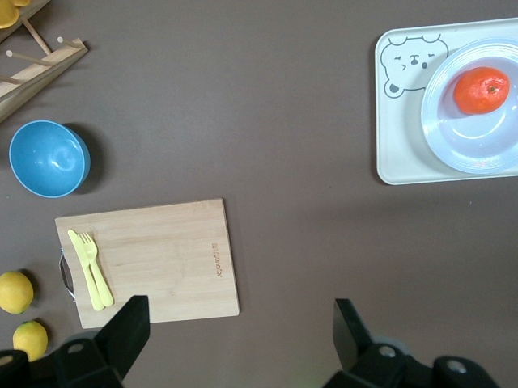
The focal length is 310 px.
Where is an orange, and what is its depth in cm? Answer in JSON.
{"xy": [481, 90], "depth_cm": 50.2}
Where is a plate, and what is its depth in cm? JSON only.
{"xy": [473, 143], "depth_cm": 56.2}
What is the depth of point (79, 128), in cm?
58.2
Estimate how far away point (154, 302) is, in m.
0.627
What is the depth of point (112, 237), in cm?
60.4
